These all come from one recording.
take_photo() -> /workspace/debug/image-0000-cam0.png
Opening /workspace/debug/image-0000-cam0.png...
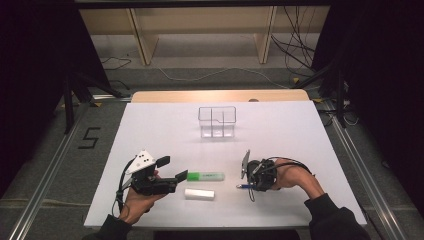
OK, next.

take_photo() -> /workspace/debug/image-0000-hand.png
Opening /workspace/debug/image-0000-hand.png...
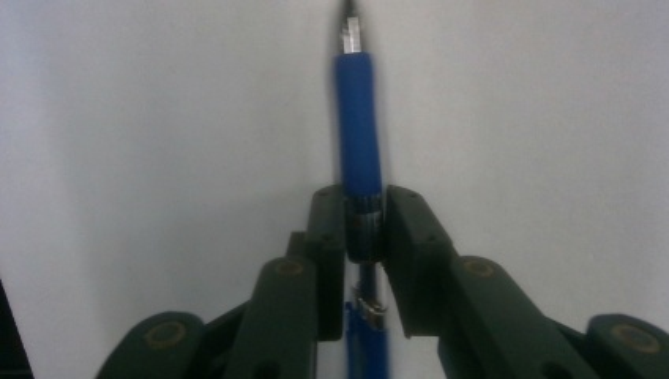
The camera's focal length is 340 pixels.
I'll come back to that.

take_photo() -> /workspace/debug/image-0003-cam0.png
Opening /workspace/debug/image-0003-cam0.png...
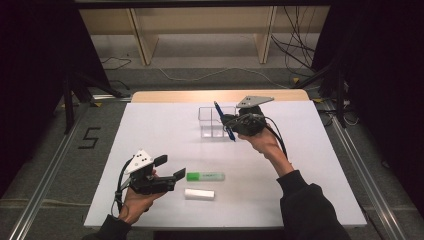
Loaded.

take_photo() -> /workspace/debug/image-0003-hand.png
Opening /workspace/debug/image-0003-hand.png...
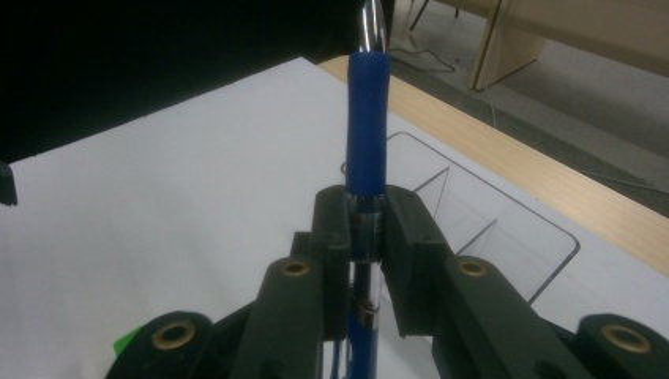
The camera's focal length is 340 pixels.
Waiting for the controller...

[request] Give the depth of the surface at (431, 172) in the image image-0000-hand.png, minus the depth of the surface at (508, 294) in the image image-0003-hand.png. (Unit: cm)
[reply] 4.9 centimeters
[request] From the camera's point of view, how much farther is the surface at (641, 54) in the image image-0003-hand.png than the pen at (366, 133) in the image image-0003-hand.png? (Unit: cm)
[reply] 111.5 centimeters
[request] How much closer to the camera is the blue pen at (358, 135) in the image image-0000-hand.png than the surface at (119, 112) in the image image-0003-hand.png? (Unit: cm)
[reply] 35.8 centimeters
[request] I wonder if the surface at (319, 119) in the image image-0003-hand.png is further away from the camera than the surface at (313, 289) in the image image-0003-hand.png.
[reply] Yes
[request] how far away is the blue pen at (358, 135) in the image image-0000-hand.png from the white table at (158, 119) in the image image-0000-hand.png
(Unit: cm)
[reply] 6.2 centimeters
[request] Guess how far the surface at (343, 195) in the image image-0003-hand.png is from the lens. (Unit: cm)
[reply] 9.4 centimeters
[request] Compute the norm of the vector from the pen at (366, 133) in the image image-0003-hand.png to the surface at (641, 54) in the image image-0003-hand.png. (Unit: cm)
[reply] 161.2 centimeters
